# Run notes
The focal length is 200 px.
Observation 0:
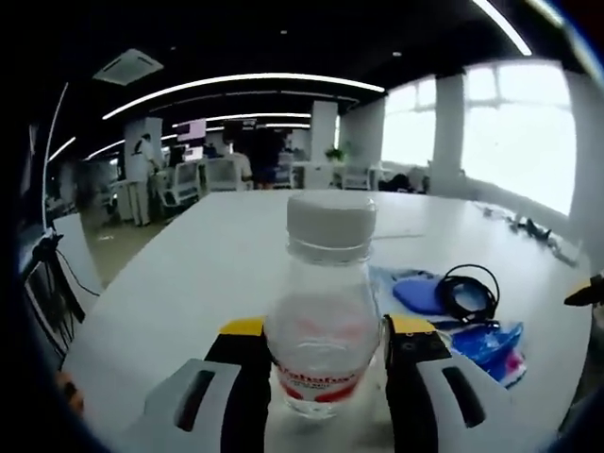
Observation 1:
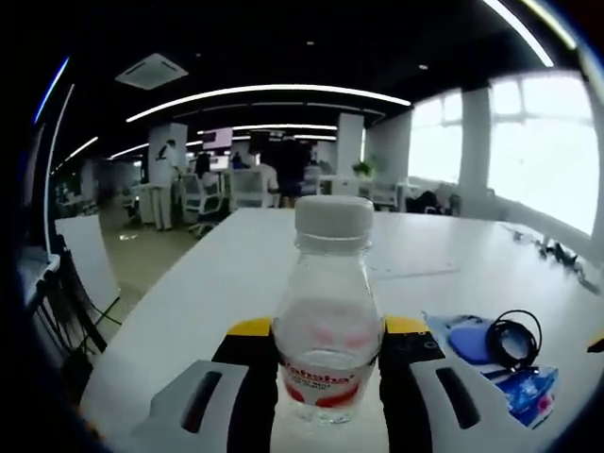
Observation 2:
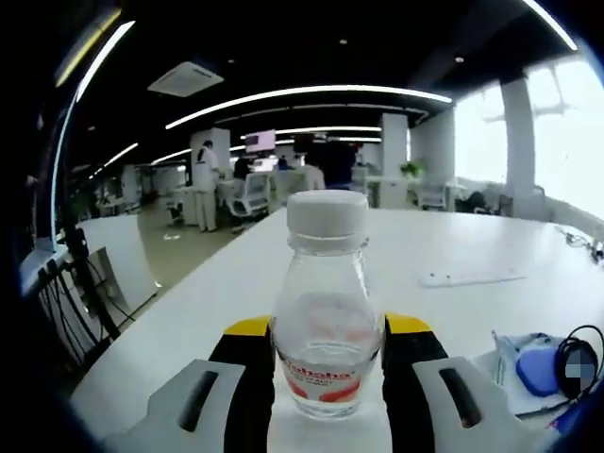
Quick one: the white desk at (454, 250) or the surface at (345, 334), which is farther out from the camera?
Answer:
That would be the white desk at (454, 250).
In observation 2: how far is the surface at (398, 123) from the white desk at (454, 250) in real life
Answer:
About 541.7 centimeters.
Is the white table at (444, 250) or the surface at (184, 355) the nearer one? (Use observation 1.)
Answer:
The surface at (184, 355) is closer to the camera.
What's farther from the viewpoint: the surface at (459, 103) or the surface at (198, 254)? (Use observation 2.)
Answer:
It would be the surface at (459, 103).
